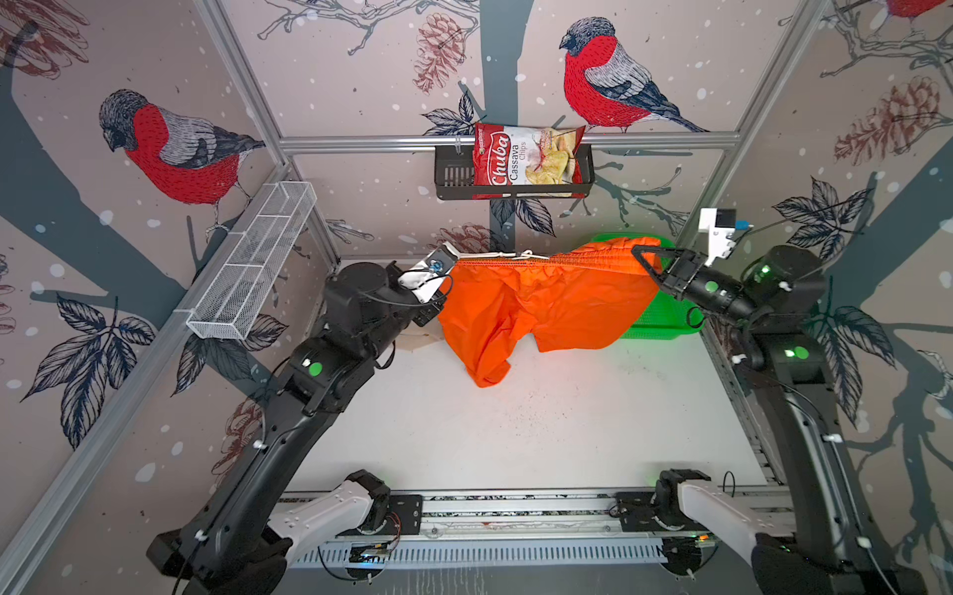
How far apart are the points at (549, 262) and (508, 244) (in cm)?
68.6
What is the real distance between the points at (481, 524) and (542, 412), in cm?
27.5
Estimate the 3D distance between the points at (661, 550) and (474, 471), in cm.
40.0
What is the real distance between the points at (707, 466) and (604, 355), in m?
0.327
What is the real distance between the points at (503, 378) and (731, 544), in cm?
54.4
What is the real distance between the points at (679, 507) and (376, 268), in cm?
66.5
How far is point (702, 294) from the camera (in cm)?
51.5
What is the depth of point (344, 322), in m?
0.412
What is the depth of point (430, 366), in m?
0.993
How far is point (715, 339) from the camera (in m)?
1.074
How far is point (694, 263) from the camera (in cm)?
50.2
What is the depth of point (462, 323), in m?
0.806
